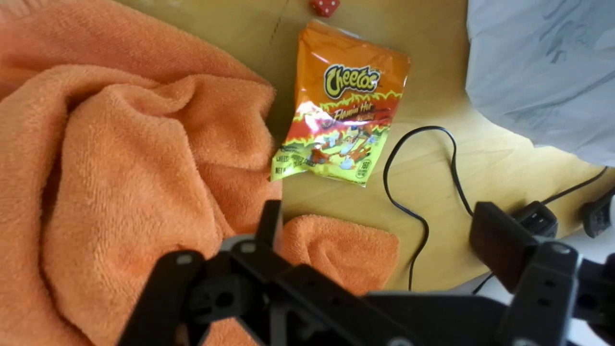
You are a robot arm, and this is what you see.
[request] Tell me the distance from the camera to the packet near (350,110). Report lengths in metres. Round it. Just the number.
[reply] 0.26
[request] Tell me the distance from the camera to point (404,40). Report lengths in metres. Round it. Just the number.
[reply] 0.31
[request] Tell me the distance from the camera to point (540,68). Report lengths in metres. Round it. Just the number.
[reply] 0.35
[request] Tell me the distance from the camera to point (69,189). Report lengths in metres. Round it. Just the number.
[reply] 0.19
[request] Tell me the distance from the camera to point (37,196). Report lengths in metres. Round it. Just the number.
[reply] 0.19
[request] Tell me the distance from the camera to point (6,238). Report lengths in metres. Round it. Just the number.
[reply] 0.18
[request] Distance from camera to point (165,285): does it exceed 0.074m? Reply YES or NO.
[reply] YES
